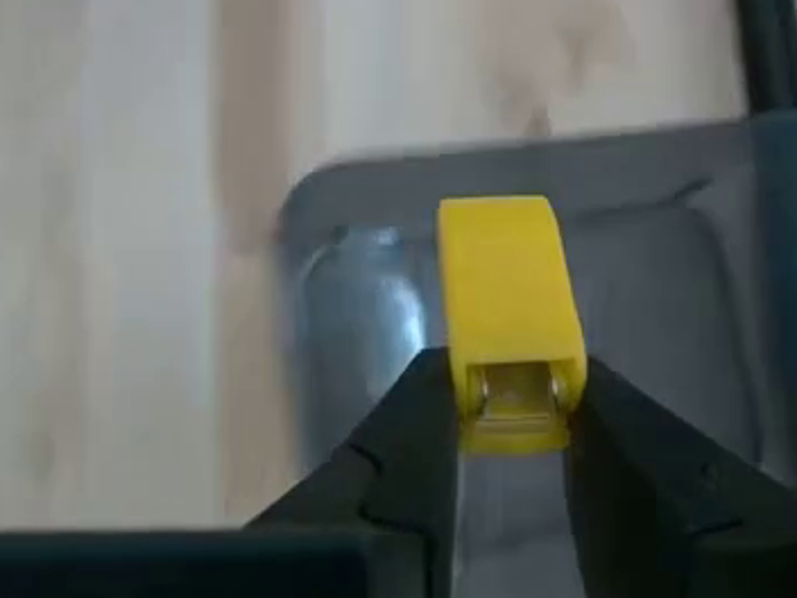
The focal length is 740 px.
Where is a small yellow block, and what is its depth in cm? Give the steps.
Pixel: (517, 340)
Edges: (448, 330), (577, 317)
Span in the image = sqrt((577 - 448)^2 + (330 - 317)^2) = 130 px
Real span ≈ 1.7 cm
Distance = focal length * real span / span in the image = 740 * 1.7 / 130 = 9.7 cm
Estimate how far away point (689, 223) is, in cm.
30.7
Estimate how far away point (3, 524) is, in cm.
23.3
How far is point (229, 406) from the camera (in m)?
0.255
